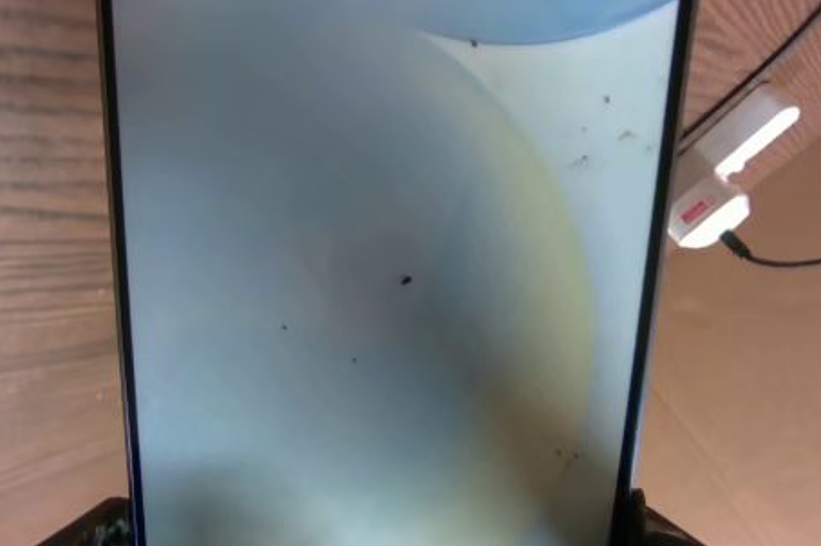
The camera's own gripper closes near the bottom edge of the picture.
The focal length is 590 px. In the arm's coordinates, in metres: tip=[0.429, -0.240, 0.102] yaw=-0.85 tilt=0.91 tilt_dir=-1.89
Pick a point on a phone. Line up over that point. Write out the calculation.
Phone: pixel (391, 156)
Where the gripper would land: (380, 530)
Error right in the image ≈ 0.025 m
Error up in the image ≈ 0.039 m
Image right, in the arm's axes = (cos(yaw), sin(yaw)) = (cos(-0.85), sin(-0.85)) = (0.660, -0.751)
Image up, in the arm's axes = (-sin(yaw), cos(yaw)) = (0.751, 0.660)
Move = error right * image right + error up * image up = 0.025 * (0.660, -0.751) + 0.039 * (0.751, 0.660) = (0.046, 0.007) m
New position = tip + move = (0.429, -0.240) + (0.046, 0.007) = (0.475, -0.233) m
Length of the move = sqrt(0.046^2 + 0.007^2) = 0.047 m
Lined up to begin with (within 0.02 m)? 0.047 >= 0.02, so no
